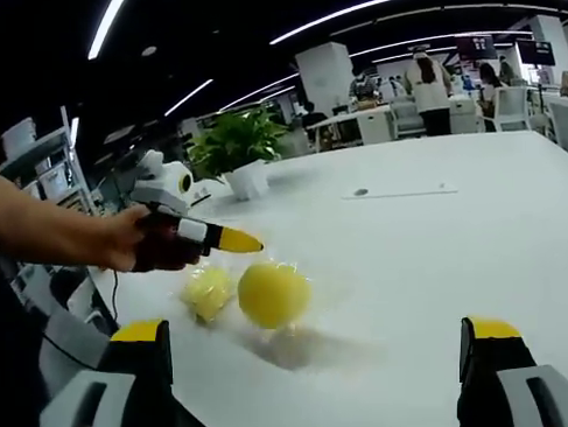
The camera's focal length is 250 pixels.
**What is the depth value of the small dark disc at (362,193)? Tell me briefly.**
Relative to the camera, the small dark disc at (362,193) sits at a depth of 620mm.

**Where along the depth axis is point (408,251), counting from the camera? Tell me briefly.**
Measured from the camera, point (408,251) is 348mm away.

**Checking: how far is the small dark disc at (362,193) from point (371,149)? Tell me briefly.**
The Euclidean distance from the small dark disc at (362,193) to point (371,149) measures 478mm.

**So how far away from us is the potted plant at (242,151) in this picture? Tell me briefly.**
Looking through the camera, the potted plant at (242,151) is about 830mm away.

